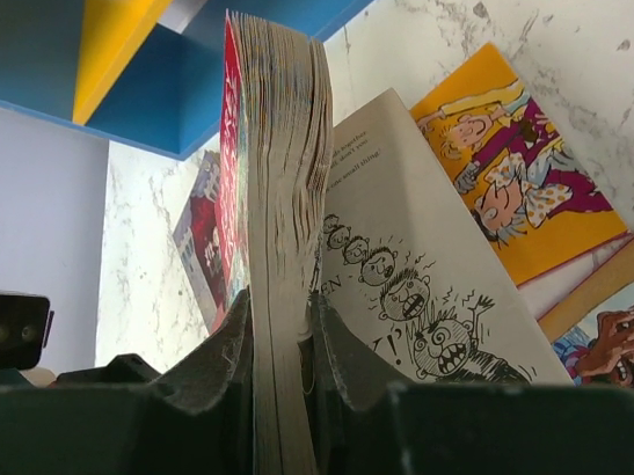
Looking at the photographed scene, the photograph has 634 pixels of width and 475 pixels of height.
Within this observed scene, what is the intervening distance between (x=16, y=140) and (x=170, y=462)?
2.985ft

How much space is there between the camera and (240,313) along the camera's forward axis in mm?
120

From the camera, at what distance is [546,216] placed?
0.237m

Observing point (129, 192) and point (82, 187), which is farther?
point (82, 187)

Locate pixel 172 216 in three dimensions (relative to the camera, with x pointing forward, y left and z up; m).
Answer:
(0.587, 0.191, 0.028)

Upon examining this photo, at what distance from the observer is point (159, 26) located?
61.0 centimetres

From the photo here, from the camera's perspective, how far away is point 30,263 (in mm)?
726

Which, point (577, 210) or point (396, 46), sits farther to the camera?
point (396, 46)

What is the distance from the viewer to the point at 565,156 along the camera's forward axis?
0.234 metres

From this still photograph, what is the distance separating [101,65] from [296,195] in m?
0.409

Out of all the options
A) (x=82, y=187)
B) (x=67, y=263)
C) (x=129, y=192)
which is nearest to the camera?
(x=129, y=192)

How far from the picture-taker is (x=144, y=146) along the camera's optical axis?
548 millimetres

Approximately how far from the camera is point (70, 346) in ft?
2.395

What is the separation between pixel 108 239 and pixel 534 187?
27.45 inches

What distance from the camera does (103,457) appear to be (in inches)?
1.20

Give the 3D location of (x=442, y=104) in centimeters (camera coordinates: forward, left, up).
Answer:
(28.1, -7.6, 8.1)

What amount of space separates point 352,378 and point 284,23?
441mm

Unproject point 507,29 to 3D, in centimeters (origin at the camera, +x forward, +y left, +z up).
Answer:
(28.6, -11.8, 12.9)

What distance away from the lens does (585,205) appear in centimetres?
22.5

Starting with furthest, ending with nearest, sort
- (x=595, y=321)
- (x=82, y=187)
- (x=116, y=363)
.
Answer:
(x=82, y=187), (x=116, y=363), (x=595, y=321)

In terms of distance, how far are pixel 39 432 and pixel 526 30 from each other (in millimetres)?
318

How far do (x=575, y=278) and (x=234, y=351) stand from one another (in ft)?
0.675

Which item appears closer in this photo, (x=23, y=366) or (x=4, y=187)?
(x=23, y=366)
